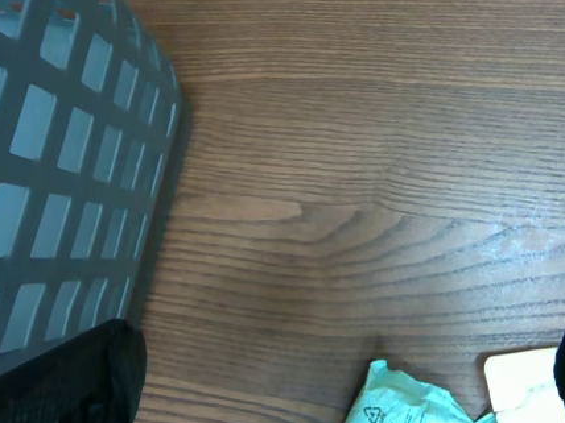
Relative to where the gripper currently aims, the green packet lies 3.0 cm right and 13.4 cm down.
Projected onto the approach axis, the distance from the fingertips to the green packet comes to 8.8 cm.
